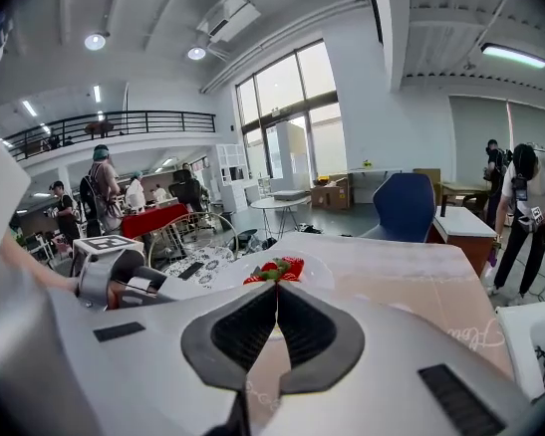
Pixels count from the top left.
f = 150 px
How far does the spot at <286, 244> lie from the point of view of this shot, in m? 0.56
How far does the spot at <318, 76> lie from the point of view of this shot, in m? 2.91
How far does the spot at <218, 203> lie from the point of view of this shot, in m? 4.55
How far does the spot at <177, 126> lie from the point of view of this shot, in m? 4.10
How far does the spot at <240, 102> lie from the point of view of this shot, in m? 4.52
